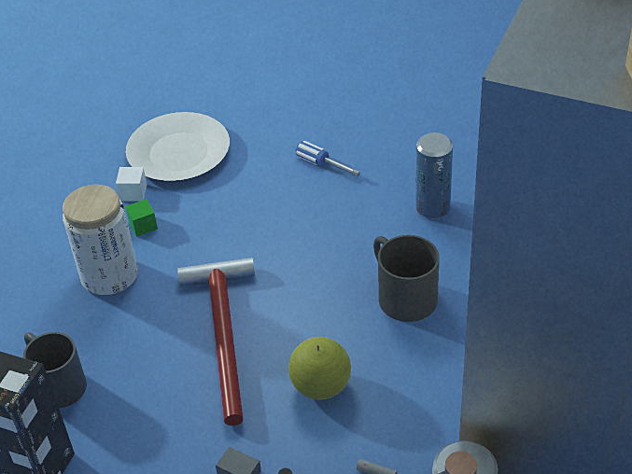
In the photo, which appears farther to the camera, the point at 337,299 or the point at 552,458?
the point at 337,299

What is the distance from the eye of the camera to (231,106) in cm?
197.3

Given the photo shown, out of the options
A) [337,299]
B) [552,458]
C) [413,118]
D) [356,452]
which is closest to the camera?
[552,458]

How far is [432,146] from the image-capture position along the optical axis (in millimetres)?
1673

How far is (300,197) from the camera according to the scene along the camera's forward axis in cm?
180.6

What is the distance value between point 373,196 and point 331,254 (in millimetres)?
139

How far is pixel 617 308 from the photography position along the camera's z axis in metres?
1.120

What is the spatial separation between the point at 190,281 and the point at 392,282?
0.304 meters

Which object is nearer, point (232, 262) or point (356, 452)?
point (356, 452)

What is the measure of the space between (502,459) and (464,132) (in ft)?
2.232

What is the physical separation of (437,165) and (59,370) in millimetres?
607

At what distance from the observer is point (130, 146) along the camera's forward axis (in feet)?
6.195

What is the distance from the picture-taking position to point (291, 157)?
73.77 inches

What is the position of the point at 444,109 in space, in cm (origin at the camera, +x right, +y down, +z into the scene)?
(21.7, -21.5, 193.9)

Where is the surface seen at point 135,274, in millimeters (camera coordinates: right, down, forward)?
(-264, 55, 1692)

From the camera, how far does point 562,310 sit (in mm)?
1153

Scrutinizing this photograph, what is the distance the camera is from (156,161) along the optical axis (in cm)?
187.7
